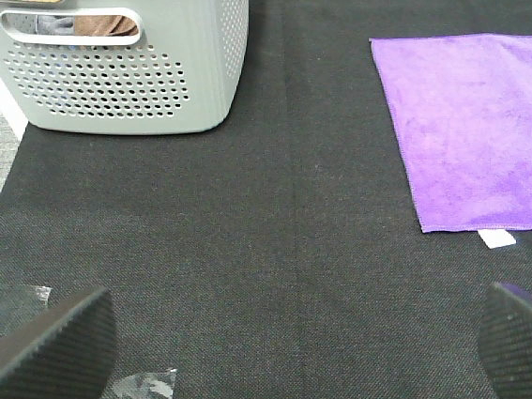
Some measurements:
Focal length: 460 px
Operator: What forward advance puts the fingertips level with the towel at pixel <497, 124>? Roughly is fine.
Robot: about 35 centimetres
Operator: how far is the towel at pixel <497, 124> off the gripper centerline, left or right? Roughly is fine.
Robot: 20 centimetres to the right
